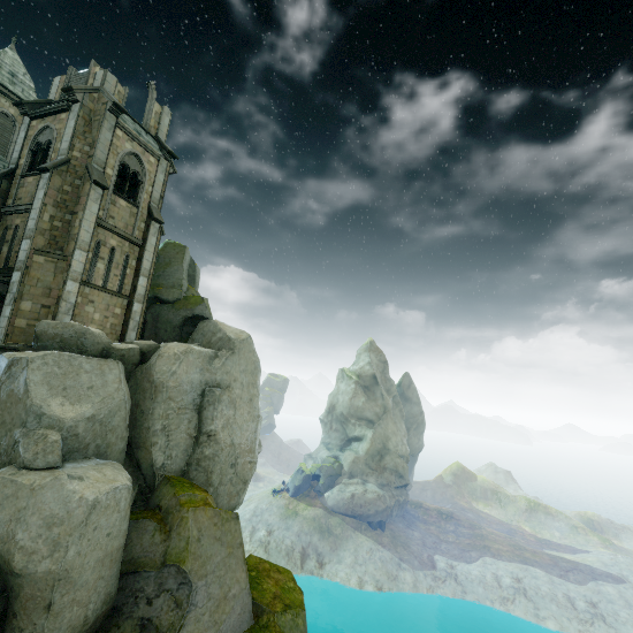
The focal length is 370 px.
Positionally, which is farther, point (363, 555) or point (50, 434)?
point (363, 555)

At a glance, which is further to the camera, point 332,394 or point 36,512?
point 332,394

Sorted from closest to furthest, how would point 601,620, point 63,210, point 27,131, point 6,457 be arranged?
point 6,457 < point 63,210 < point 27,131 < point 601,620

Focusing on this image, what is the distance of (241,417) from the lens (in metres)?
22.4

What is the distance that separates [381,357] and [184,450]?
57.0 meters

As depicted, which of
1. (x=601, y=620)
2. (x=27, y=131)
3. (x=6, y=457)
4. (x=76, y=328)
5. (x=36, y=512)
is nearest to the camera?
(x=36, y=512)

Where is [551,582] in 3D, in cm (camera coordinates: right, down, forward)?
(2899, 3286, 4484)

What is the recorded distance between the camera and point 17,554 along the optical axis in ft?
37.9

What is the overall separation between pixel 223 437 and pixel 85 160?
55.6 ft

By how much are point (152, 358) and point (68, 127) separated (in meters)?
13.4

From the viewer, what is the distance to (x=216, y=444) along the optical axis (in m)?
20.2

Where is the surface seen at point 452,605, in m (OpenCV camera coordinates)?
(15.99, 33.95, 42.71)

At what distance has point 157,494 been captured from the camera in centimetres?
1728

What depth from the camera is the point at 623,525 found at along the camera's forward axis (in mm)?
70939

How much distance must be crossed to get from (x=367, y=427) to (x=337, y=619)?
28.5 meters

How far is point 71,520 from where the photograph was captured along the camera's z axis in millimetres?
12307

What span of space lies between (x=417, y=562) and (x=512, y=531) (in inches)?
1006

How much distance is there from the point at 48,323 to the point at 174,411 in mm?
6989

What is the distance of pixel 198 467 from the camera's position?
63.2ft

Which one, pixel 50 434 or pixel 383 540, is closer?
pixel 50 434

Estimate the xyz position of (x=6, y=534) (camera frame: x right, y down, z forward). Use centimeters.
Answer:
(-1002, 708, 1193)

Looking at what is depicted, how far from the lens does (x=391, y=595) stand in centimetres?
4302

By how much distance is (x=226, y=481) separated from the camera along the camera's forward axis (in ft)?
67.2
